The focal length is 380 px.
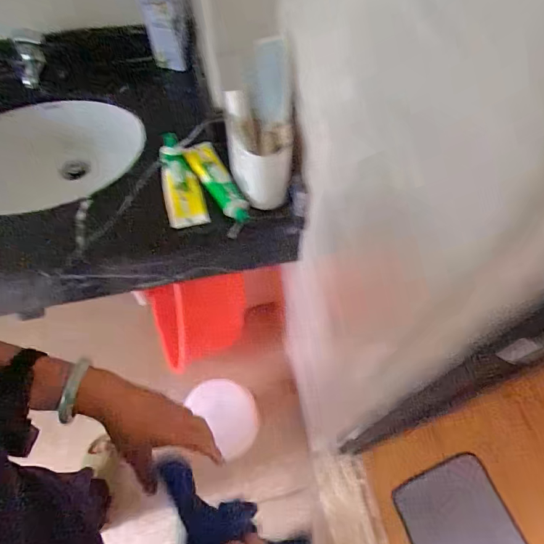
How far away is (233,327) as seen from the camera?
1230 millimetres

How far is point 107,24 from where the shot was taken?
2.873 feet

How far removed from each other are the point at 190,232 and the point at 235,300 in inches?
22.32

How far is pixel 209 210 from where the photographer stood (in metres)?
0.652

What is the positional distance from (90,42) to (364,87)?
689mm

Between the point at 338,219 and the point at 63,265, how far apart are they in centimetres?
61.0

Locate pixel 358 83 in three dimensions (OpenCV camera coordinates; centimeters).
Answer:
(16.3, -35.5, 72.5)

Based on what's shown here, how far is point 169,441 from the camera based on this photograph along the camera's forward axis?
431mm

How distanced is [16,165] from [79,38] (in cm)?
35.3

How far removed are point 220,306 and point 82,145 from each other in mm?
580

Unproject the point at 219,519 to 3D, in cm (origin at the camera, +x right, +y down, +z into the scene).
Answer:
(-4.5, 21.3, 33.2)

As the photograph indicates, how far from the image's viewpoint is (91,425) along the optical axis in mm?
1219

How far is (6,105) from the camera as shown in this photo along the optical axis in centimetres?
88.7

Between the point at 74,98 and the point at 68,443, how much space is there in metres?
0.995

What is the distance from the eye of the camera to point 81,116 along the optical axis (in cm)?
87.5

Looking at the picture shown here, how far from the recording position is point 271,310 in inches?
47.30

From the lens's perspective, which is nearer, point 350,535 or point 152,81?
point 152,81

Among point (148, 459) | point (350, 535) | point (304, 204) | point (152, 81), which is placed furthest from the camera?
point (350, 535)

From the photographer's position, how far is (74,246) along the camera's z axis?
657 millimetres

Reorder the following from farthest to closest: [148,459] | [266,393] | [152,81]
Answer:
[266,393] → [152,81] → [148,459]

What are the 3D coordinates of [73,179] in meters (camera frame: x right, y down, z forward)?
(-0.504, -0.233, 0.974)

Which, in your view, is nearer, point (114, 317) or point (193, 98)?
point (193, 98)

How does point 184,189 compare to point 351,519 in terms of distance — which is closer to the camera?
point 184,189
